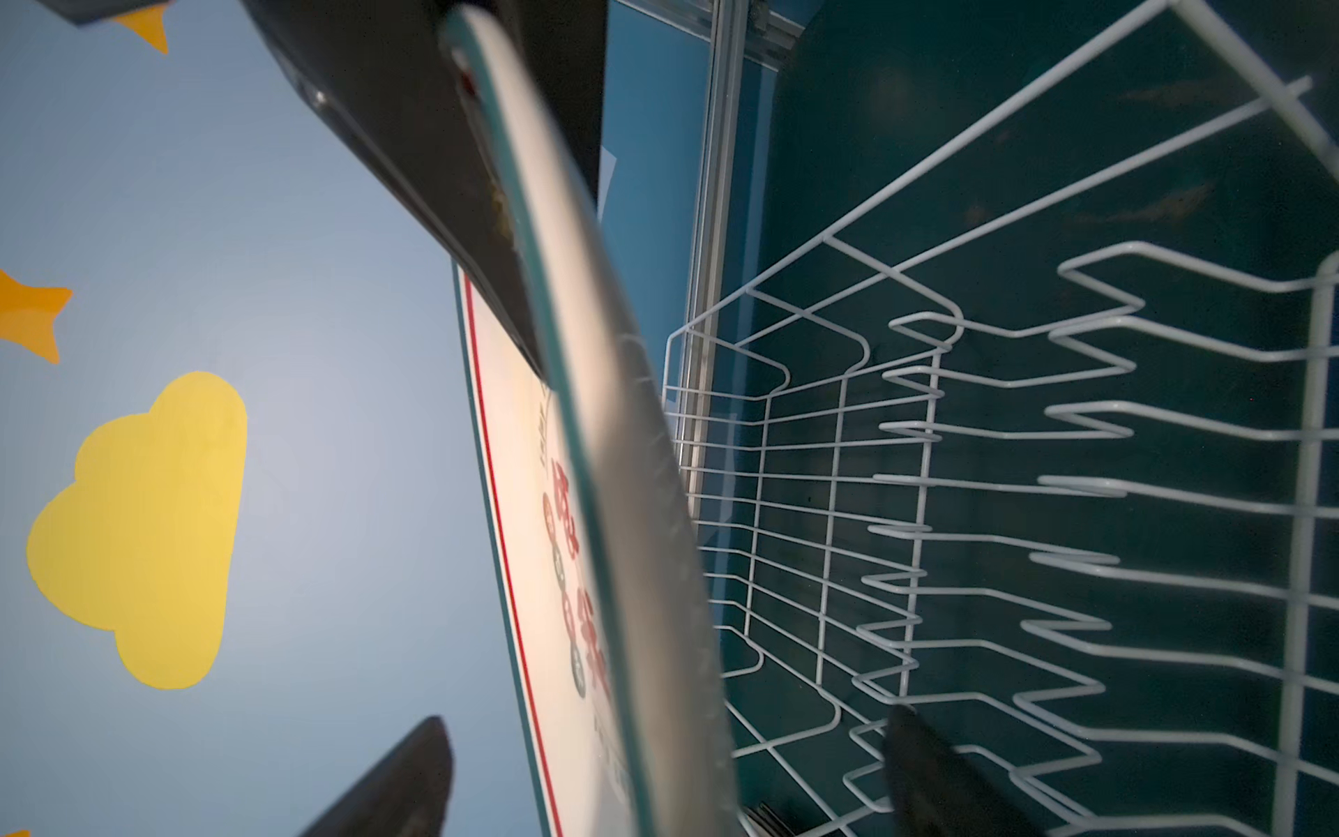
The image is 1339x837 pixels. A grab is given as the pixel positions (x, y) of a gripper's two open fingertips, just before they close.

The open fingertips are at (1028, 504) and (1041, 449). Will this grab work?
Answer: No

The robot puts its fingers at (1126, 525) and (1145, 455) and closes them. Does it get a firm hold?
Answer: Yes

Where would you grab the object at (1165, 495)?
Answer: [[1100, 517], [1112, 455]]

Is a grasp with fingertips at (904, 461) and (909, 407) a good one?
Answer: Yes

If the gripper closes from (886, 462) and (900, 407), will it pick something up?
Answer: Yes

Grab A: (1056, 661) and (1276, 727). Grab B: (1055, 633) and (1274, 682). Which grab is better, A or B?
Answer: B

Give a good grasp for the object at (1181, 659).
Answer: [[1147, 688], [1149, 616]]

